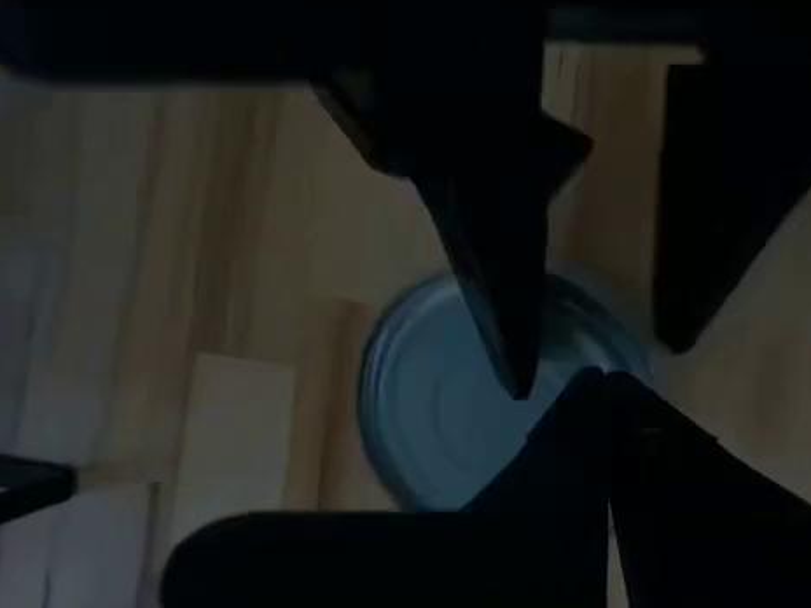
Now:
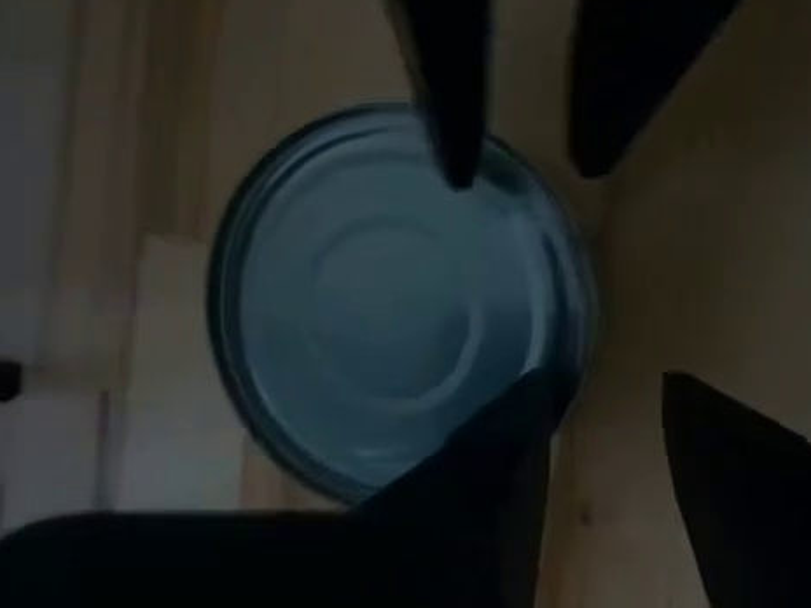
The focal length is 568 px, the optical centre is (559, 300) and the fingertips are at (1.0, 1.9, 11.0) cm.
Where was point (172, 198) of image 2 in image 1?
[221, 326]
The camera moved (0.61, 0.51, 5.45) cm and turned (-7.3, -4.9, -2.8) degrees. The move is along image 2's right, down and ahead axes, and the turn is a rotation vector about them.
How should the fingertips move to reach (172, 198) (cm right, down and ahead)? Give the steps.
In image 1: (221, 326)
Lens distortion: small
Corrected for the turn = (221, 326) rotated by (7.3, 4.9, 2.8) degrees = (283, 239)
Disparity in x = 283 - 172 = 111 px
Pixels from centre = 283 - 559 = -276 px
Depth = (focal length · move right - pixels from centre · move ahead) / disparity = (568 · 0.61 - (-276) · 5.45) / 111 = (346.48 - (-1504.2)) / 111 = 1850.68 / 111 = 16.7 cm
Right of the camera ≈ -11.5 cm
Down from the camera ≈ -3.1 cm
Offset = (right, down, depth) - fingertips = (-11.5, -3.1, 16.7) - (1.0, 1.9, 11.0) = (-12.5, -5.0, 5.7) cm
Would the fingertips close on that exact spot? no
